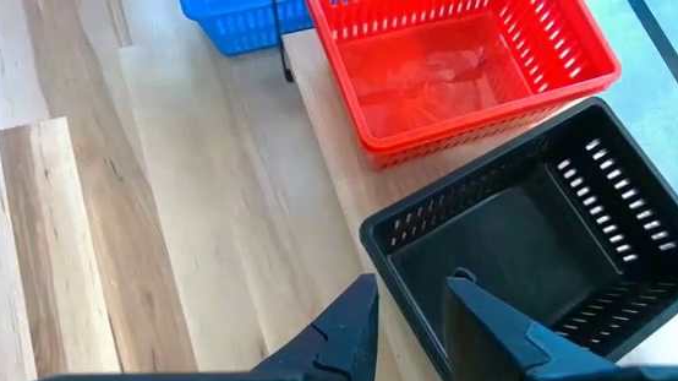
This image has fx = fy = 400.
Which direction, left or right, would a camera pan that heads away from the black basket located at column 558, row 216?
left
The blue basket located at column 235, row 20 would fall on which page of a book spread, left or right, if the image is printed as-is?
left
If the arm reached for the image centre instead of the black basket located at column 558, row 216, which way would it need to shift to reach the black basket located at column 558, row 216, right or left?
right
